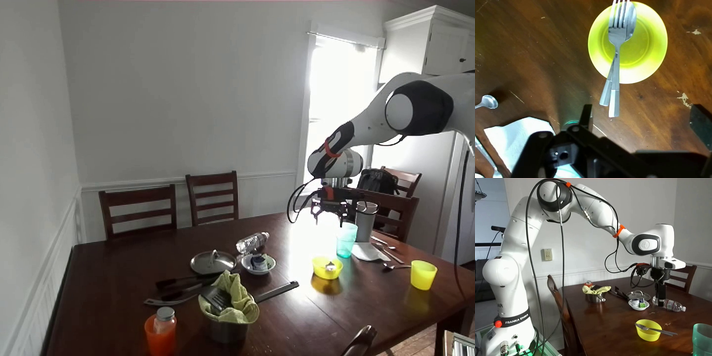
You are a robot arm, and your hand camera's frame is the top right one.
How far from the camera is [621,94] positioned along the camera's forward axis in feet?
1.162

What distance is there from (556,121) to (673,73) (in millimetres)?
255

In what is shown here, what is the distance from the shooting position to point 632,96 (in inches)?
13.90

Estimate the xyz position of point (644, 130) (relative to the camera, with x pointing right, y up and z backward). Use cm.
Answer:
(10.8, -8.9, -37.9)

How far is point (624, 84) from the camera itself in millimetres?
345

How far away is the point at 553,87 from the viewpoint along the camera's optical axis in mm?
363

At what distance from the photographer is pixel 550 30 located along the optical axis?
323 millimetres

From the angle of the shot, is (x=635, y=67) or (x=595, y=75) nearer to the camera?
(x=635, y=67)

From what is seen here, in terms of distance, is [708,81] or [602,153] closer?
[602,153]

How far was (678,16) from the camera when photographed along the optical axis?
293 millimetres

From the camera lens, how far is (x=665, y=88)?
0.340 metres

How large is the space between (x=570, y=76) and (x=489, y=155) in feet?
0.907

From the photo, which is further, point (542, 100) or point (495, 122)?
point (495, 122)

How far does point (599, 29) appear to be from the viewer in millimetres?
299

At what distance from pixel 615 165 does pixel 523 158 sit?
0.046m

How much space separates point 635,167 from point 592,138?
34mm

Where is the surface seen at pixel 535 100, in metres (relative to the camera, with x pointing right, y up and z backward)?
(-0.117, -0.024, -0.377)

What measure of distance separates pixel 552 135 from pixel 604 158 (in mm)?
41

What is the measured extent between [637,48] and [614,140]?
205 mm

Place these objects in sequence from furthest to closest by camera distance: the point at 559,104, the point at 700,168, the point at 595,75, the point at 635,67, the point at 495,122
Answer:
the point at 495,122 > the point at 559,104 > the point at 595,75 > the point at 635,67 > the point at 700,168

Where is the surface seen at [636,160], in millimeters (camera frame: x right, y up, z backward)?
(19, -31, -77)

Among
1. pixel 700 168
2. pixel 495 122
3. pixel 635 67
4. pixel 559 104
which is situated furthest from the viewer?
pixel 495 122

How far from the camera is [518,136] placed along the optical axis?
0.410m
